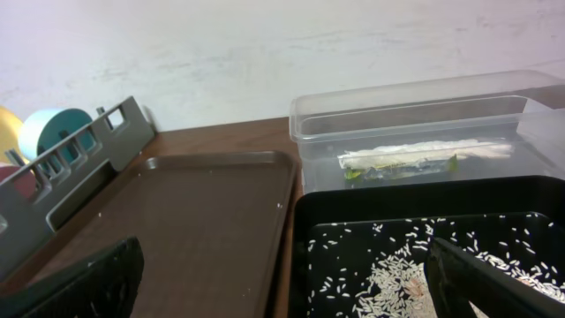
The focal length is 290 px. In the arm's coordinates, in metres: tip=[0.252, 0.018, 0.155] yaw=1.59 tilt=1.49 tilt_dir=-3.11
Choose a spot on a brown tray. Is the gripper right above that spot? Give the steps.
Brown tray: pixel (200, 203)
Going straight down, the gripper lands: below the image
Error right in the image ≈ -0.145 m
Error up in the image ≈ 0.254 m
Image right, in the arm's axes = (cos(yaw), sin(yaw)) = (cos(1.59), sin(1.59)) = (-0.019, 1.000)
Image up, in the arm's axes = (-sin(yaw), cos(yaw)) = (-1.000, -0.019)
Move = error right · image right + error up · image up = -0.145 · (-0.019, 1.000) + 0.254 · (-1.000, -0.019) = (-0.251, -0.150) m
Target = tip + move = (0.252, 0.018) + (-0.251, -0.150) = (0.001, -0.132) m
Distance to move = √((-0.251)² + (-0.150)²) = 0.292 m
Lined up (within 0.02 m)? 0.292 ≥ 0.02, so no
